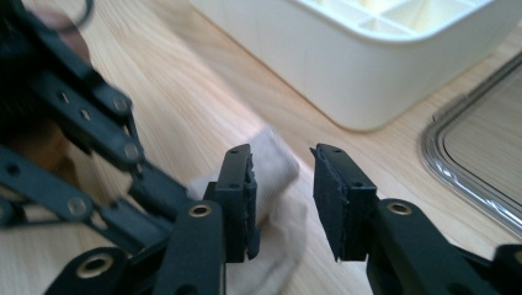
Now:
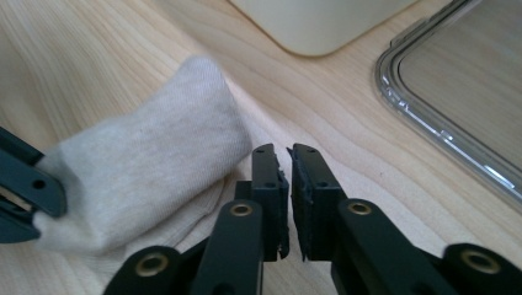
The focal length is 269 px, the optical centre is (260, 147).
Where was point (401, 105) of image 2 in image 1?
[450, 176]
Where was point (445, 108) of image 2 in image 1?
[494, 179]
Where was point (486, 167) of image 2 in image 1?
out of view
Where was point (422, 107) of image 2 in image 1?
[471, 179]
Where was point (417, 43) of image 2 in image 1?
[460, 117]
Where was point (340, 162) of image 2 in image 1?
hidden
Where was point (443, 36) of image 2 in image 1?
[485, 109]
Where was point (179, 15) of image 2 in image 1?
[246, 96]
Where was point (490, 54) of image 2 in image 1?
out of view
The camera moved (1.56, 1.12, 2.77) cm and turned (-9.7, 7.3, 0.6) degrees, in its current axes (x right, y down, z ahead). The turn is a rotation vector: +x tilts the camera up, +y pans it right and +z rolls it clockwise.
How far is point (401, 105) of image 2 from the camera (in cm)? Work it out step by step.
Match in image 1: (450, 176)
Lens distortion: small
Without the rotation = (450, 176) rotated by (9.7, -7.3, -0.6) degrees = (402, 128)
Disparity in y = 128 - 105 = 23 px
Pixels from centre = 128 - 147 = -19 px
Depth = (focal length * move down - pixels from centre * move ahead) / disparity = (269 * 1.12 - (-19) * 2.77) / 23 = (301.28 - (-52.63)) / 23 = 353.91 / 23 = 15.4 cm
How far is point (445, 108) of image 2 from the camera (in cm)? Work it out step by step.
Match in image 1: (494, 179)
Lens distortion: small
Without the rotation = (494, 179) rotated by (9.7, -7.3, -0.6) degrees = (439, 130)
Disparity in y = 130 - 108 = 22 px
Pixels from centre = 130 - 147 = -17 px
Depth = (focal length * move down - pixels from centre * move ahead) / disparity = (269 * 1.12 - (-17) * 2.77) / 22 = (301.28 - (-47.09)) / 22 = 348.37 / 22 = 15.8 cm
